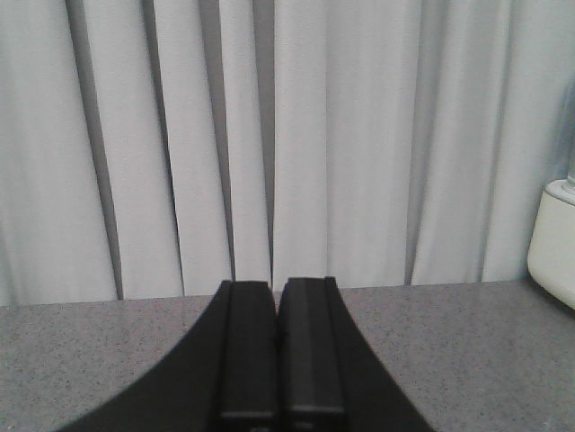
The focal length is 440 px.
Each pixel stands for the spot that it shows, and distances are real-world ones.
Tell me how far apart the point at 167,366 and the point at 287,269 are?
2.138 ft

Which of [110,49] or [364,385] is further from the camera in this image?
[110,49]

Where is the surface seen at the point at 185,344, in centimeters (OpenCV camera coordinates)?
(-1.7, 2.7, 8.4)

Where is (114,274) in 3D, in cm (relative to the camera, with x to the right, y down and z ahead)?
(-25.4, 12.2, 70.5)

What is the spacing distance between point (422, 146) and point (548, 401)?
14.73 inches

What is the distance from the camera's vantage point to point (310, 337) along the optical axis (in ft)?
0.285

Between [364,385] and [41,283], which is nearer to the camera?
[364,385]

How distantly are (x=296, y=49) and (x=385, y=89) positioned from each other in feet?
0.482

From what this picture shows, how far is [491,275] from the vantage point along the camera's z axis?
2.499 feet

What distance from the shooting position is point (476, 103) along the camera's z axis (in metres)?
0.685

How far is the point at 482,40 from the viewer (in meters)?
0.656

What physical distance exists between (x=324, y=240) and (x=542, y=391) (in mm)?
341

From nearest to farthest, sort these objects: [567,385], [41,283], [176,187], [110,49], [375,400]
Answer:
[375,400] → [567,385] → [110,49] → [176,187] → [41,283]

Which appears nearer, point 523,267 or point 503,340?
point 503,340

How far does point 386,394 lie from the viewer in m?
0.072

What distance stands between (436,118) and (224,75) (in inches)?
12.71

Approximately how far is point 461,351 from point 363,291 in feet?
0.598

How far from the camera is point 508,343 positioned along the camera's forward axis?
60.4cm

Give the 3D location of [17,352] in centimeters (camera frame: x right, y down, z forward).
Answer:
(-34.0, 20.4, 59.3)

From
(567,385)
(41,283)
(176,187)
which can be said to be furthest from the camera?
(41,283)

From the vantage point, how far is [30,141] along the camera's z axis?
2.110ft

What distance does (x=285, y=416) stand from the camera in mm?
71

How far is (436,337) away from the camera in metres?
0.617
